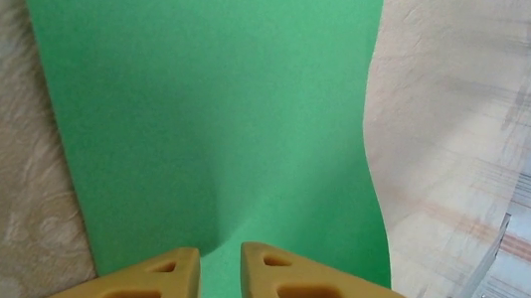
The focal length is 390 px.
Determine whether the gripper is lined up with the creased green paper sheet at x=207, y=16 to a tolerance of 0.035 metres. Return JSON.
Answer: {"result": false}
